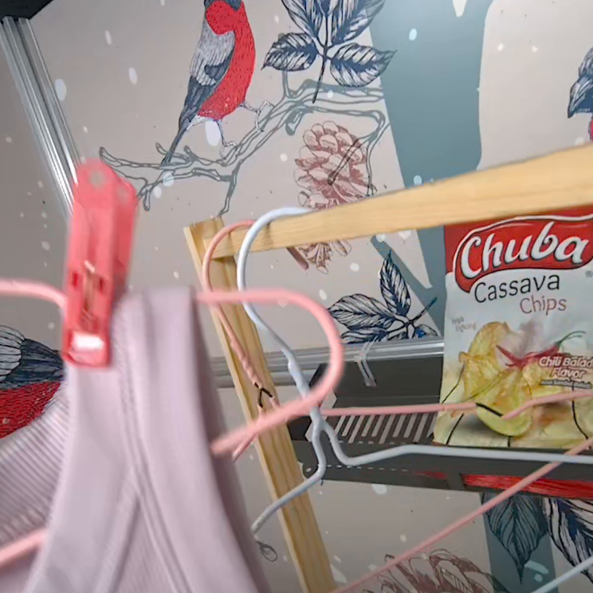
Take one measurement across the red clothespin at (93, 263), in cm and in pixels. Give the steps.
Real span: about 1.8 cm
Edge pixels: (67, 260), (128, 268)
Span in pixels = sqrt((128 - 67)^2 + (268 - 260)^2) = 62 px
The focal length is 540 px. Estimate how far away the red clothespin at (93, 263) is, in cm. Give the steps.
Depth = focal length * real span / span in pixels = 540 * 1.8 / 62 = 15.7 cm
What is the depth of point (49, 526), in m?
0.176
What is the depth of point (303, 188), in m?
0.677
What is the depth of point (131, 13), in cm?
69.7
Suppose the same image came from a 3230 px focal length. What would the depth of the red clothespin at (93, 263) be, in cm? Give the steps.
Depth = focal length * real span / span in pixels = 3230 * 1.8 / 62 = 93.8 cm
